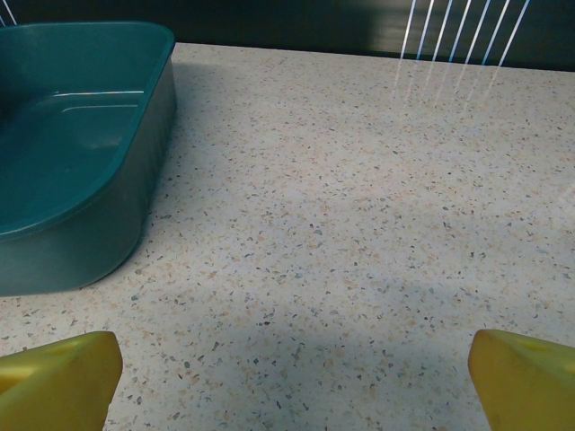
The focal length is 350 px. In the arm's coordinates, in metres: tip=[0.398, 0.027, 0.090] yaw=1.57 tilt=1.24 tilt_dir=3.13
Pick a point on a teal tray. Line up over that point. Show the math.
Teal tray: pixel (88, 92)
Where the gripper would land: (290, 430)
Error right in the picture ≈ -0.189 m
Error up in the picture ≈ 0.275 m
Picture right, in the arm's axes = (cos(yaw), sin(yaw)) = (cos(1.57), sin(1.57)) = (0.001, 1.000)
Picture up, in the arm's axes = (-sin(yaw), cos(yaw)) = (-1.000, 0.001)
Move = error right * picture right + error up * picture up = -0.189 * (0.001, 1.000) + 0.275 * (-1.000, 0.001) = (-0.275, -0.189) m
Target = tip + move = (0.398, 0.027) + (-0.275, -0.189) = (0.123, -0.162) m
Length of the move = sqrt((-0.275)^2 + (-0.189)^2) = 0.334 m
Lined up already (within 0.02 m)? 0.334 >= 0.02, so no
